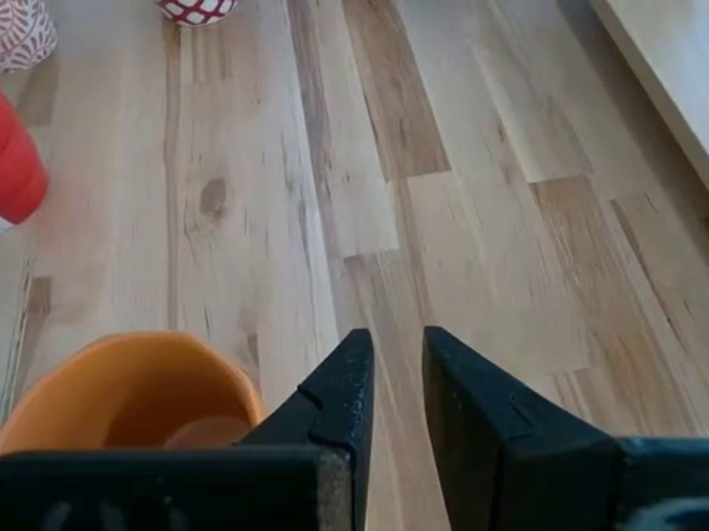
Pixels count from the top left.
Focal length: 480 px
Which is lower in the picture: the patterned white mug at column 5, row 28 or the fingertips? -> the fingertips
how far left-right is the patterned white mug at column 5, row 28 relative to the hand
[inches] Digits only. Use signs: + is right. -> -10.3
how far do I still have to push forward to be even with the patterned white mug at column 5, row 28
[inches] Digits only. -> 11.1
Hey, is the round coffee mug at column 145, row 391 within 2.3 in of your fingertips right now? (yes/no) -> no
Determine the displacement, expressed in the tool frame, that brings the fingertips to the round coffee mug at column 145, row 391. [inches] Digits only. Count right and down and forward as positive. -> [-3.8, 2.4, 2.7]
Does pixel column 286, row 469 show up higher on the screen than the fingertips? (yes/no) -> no
